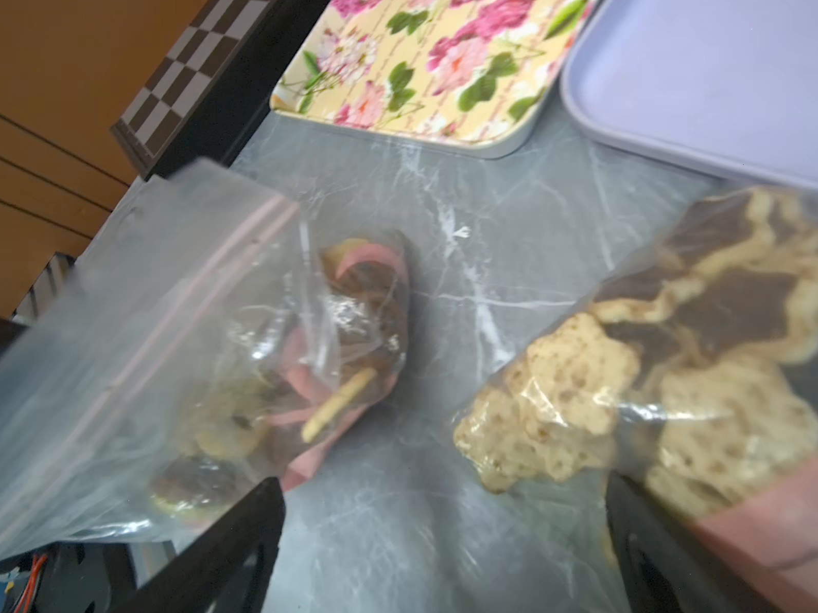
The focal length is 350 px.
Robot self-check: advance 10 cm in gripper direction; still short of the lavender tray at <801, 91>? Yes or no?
no

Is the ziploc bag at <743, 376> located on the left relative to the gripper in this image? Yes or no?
no

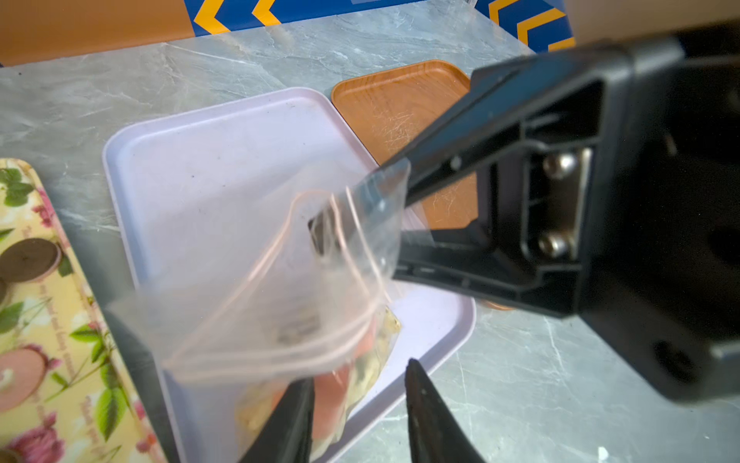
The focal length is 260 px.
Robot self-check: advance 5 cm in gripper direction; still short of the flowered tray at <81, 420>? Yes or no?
no

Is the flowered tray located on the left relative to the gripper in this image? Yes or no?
yes

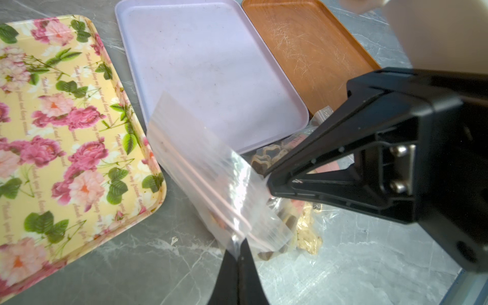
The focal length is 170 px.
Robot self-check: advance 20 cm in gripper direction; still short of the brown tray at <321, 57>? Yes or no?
yes

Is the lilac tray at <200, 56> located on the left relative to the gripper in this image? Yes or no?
yes

